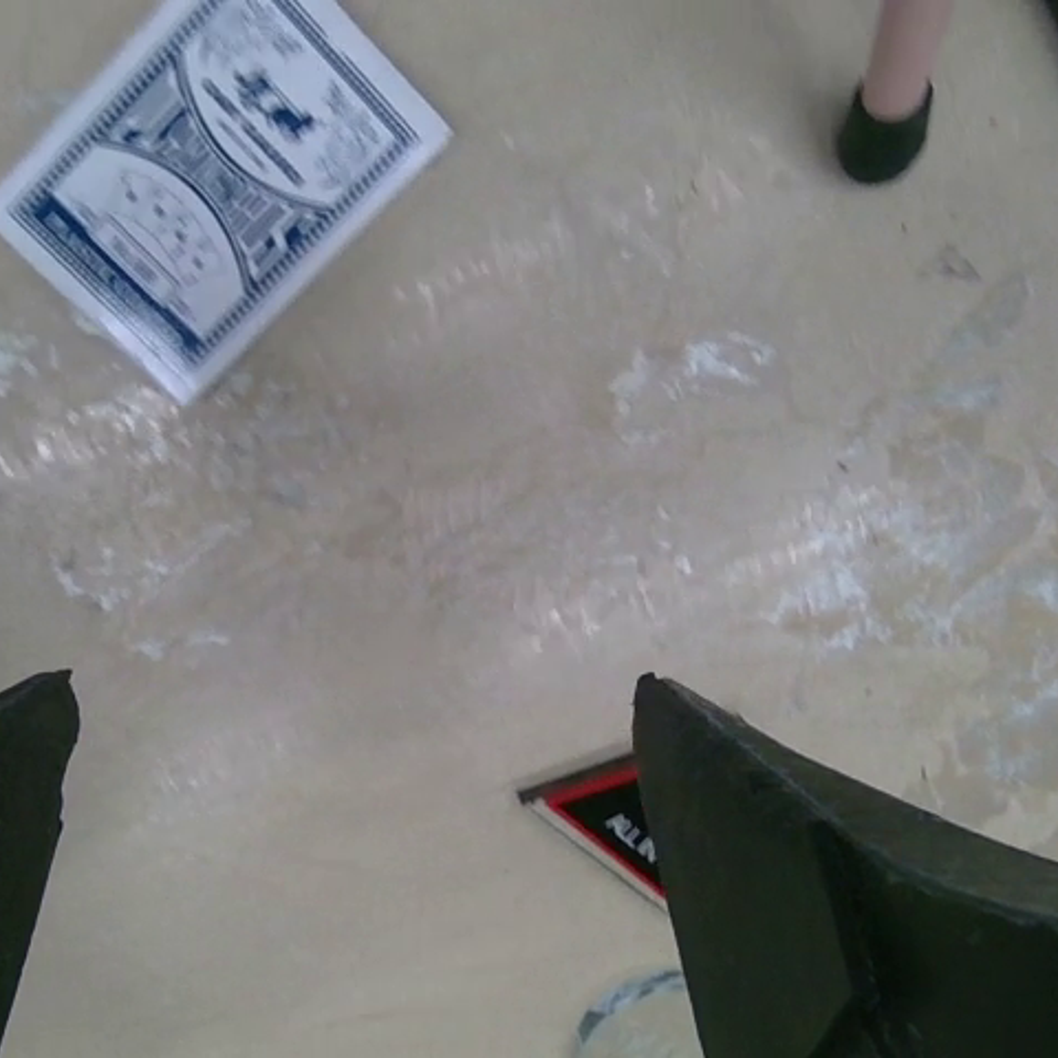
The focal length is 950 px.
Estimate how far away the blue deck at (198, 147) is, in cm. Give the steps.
True size ≈ 6.4 cm
Opposite edges: (111, 62), (320, 268)
Size in the image = √((320 − 111)² + (268 − 62)²) = 293 px
Distance = focal length × true size / size in the image = 950 × 6.4 / 293 = 20.8 cm
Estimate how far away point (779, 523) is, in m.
0.27
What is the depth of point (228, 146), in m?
0.22
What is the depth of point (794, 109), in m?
0.24
